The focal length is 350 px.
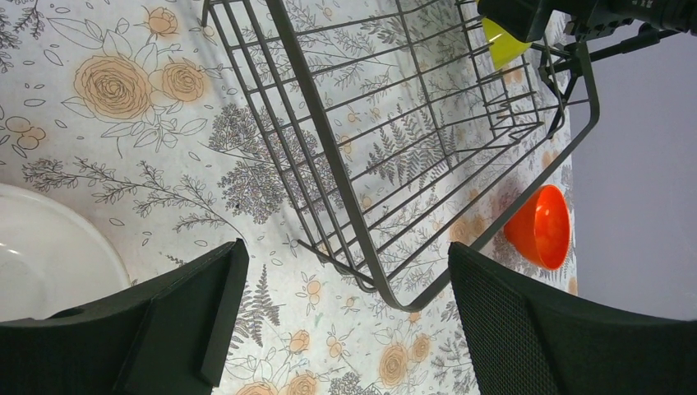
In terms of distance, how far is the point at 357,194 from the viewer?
1.087 ft

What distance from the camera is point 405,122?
0.376 metres

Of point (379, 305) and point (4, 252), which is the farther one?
point (379, 305)

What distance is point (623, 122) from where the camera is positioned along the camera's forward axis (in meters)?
0.654

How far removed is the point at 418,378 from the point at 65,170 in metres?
0.355

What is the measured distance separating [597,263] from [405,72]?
1.924 feet

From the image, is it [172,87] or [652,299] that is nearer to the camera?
[172,87]

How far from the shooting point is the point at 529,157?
55.4 cm

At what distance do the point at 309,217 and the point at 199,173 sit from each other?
0.094 meters

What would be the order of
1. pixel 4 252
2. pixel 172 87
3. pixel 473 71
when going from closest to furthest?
pixel 4 252
pixel 172 87
pixel 473 71

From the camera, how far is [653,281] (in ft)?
2.054

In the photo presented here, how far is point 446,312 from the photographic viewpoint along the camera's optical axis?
1.330ft

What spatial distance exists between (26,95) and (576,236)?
2.601ft

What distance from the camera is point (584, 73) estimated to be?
1.369 ft

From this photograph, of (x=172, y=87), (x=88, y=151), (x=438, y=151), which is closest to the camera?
(x=88, y=151)

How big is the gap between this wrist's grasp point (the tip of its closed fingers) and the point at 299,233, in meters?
0.146

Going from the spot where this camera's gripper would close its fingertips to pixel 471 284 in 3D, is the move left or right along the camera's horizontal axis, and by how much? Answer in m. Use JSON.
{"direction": "right", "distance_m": 0.043}

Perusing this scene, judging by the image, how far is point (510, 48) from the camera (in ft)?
1.162

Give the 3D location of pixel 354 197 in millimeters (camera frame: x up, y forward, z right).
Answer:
(2, 177, 2)

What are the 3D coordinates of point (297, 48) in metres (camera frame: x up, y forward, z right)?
(0.071, 0.163, -0.024)

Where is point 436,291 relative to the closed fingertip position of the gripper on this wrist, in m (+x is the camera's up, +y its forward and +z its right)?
(-0.038, 0.071, 0.056)

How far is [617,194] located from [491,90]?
38.4cm

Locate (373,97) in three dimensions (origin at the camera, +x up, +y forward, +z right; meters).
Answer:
(0.102, 0.349, 0.023)

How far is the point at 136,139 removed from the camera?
219 millimetres

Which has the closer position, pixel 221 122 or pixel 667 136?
pixel 221 122

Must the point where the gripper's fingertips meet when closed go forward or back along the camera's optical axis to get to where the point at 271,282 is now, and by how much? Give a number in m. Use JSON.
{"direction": "forward", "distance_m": 0.123}

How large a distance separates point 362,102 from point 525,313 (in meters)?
0.285
